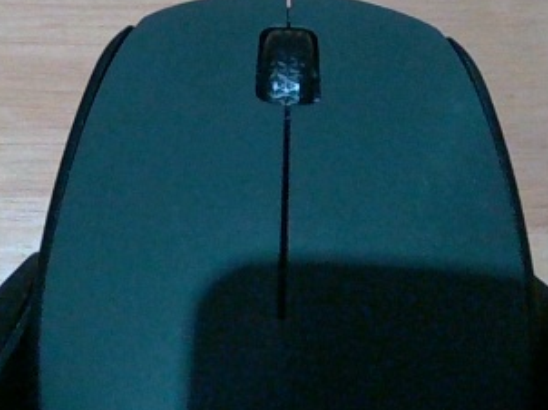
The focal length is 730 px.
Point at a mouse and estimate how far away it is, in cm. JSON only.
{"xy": [285, 334], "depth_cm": 7.5}
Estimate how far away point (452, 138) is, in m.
0.090
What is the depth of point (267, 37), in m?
0.100
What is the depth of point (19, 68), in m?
0.171
